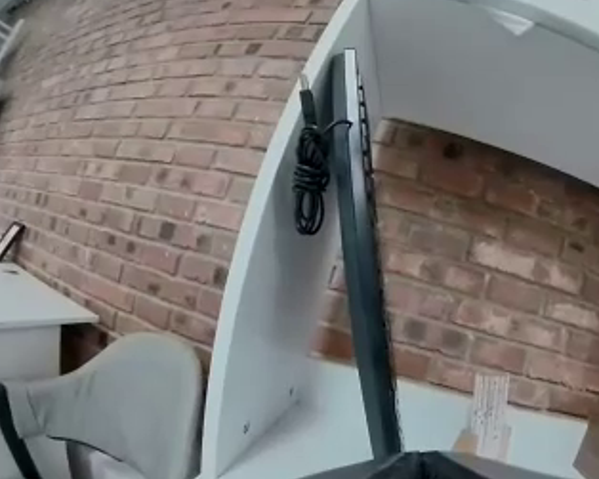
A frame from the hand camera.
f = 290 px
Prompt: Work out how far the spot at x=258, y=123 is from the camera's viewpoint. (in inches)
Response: That's 25.9 in.

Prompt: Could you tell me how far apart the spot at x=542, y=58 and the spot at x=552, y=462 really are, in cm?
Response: 58.9 cm or so.

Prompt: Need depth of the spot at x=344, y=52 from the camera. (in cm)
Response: That's 26.4 cm.

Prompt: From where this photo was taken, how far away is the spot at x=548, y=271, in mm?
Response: That's 389 mm.

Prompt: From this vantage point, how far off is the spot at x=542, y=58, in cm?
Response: Roughly 22.7 cm from the viewpoint.

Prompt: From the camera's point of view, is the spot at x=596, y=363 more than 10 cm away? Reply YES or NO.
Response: YES

